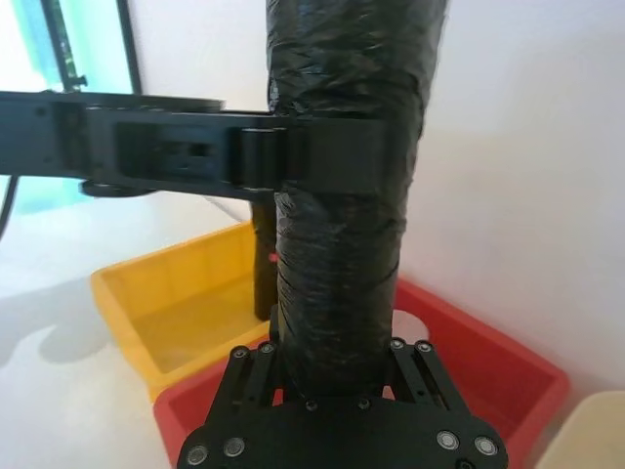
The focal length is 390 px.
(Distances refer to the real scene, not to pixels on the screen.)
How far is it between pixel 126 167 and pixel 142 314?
1.155 feet

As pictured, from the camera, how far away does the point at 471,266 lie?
0.331m

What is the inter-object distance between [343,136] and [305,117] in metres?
0.011

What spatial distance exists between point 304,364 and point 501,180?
0.230 m

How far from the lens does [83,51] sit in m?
1.135

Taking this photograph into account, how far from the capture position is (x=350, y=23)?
91 millimetres

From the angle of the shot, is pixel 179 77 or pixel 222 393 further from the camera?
pixel 179 77

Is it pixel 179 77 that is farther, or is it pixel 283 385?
pixel 179 77

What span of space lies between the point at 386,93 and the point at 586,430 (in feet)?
0.897

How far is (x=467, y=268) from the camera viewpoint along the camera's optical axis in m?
0.334

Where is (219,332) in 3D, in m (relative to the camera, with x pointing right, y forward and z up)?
(-0.098, 0.394, -0.101)

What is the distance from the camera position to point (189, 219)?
0.609m

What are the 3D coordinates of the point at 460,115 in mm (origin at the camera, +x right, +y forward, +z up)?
(114, 298, 93)

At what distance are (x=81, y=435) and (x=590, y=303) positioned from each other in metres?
0.394

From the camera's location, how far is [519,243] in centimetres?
29.5

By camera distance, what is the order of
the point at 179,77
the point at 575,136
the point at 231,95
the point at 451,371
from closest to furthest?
1. the point at 575,136
2. the point at 451,371
3. the point at 231,95
4. the point at 179,77

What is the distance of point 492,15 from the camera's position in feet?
0.848

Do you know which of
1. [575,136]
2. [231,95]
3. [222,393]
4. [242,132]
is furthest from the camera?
[231,95]

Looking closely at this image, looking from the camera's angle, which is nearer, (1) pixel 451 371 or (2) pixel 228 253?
(1) pixel 451 371

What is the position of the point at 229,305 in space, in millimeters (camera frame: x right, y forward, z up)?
(-95, 430, -79)

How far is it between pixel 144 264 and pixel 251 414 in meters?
0.321

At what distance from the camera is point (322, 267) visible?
115 mm

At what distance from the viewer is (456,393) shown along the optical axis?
13.1cm
